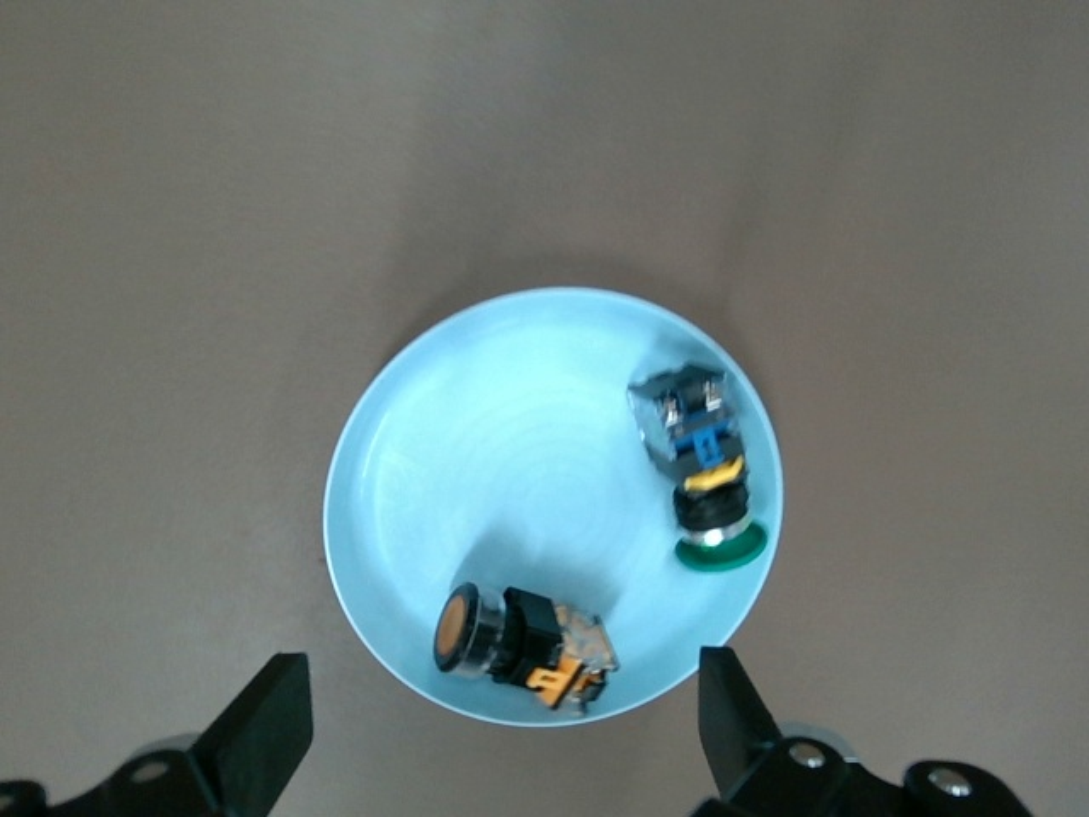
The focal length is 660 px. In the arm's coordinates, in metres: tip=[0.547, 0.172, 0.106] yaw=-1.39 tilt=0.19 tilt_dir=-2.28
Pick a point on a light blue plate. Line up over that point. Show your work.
Light blue plate: pixel (494, 467)
Spot straight below the gripper: (490, 501)
Offset right in the image ≈ 0.002 m
Offset up in the image ≈ 0.015 m
Image right, in the arm's axes = (cos(yaw), sin(yaw)) = (cos(-1.39), sin(-1.39)) = (0.180, -0.984)
Image up, in the arm's axes = (-sin(yaw), cos(yaw)) = (0.984, 0.180)
Move = offset right * image right + offset up * image up = 0.002 * (0.180, -0.984) + 0.015 * (0.984, 0.180) = (0.015, 0.001) m
Target = tip + move = (0.547, 0.172) + (0.015, 0.001) = (0.562, 0.173) m
Distance to move = sqrt(0.015^2 + 0.001^2) = 0.015 m
Lined up already (within 0.02 m)? 0.015 < 0.02, so yes
